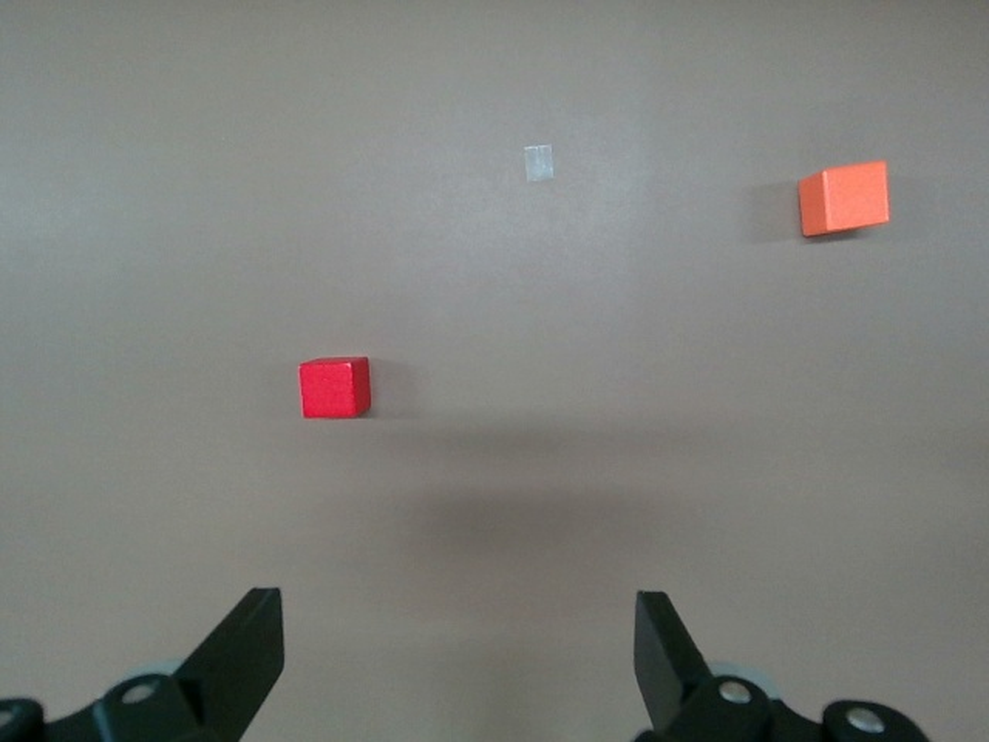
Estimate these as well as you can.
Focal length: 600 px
In the pointing direction, the distance still to close between the jaws and the red block at (334, 385) is thirty-seven centimetres.
For the jaws to point directly at the red block at (334, 385), the camera frame direction is up.
Compared with the jaws, the red block at (334, 385) is off to the left.
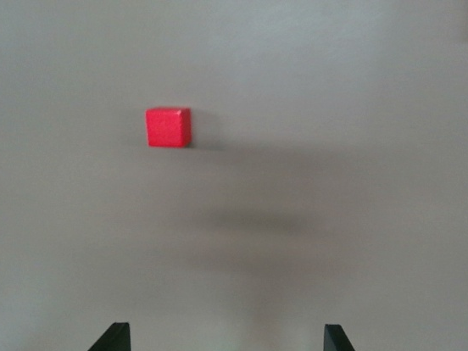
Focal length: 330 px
In the pointing direction, the distance still to close between the jaws and the red block at (168, 123) is twenty-eight centimetres.
For the jaws to point directly at the red block at (168, 123), the camera frame direction is up.
Compared with the jaws, the red block at (168, 123) is off to the left.
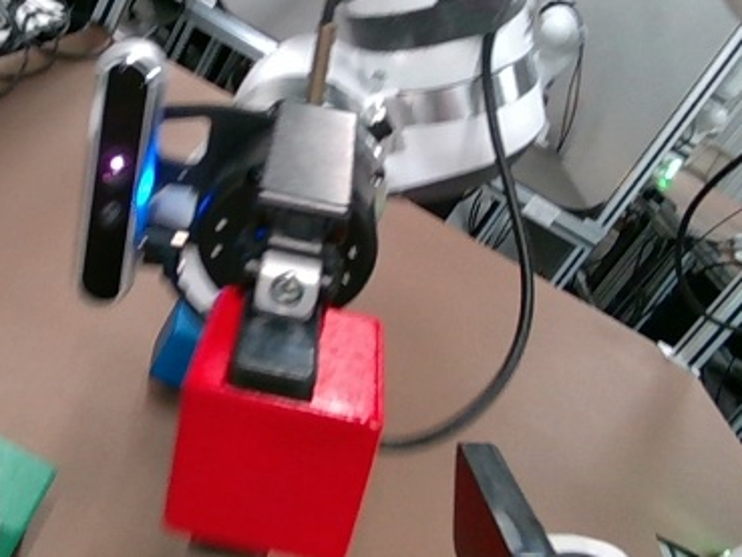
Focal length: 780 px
In the pointing direction, the distance still to close between the jaws and the red block at (268, 477) is fourteen centimetres.
For the jaws to point directly at the red block at (268, 477), the camera frame direction is down.
